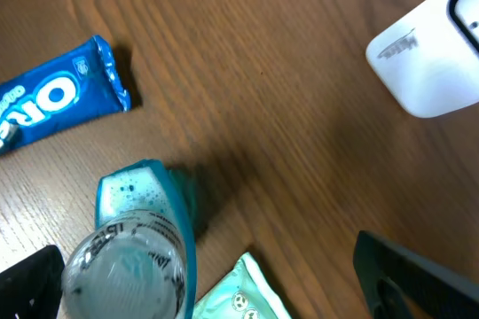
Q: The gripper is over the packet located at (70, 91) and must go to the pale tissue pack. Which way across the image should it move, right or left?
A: right
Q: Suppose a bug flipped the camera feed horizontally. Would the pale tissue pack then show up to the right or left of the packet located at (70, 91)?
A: left
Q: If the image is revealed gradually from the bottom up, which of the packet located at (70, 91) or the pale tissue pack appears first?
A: the pale tissue pack
